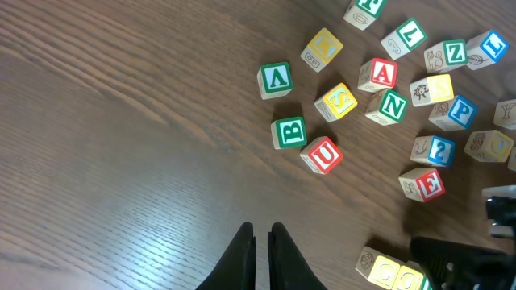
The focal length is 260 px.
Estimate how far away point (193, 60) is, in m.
0.296
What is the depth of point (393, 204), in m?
0.320
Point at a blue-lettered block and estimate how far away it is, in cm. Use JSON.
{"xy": [454, 113], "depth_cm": 30.1}
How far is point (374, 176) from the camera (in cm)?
31.8
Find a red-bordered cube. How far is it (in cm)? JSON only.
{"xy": [321, 154], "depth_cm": 27.9}
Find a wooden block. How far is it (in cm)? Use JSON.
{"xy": [323, 48], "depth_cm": 28.4}
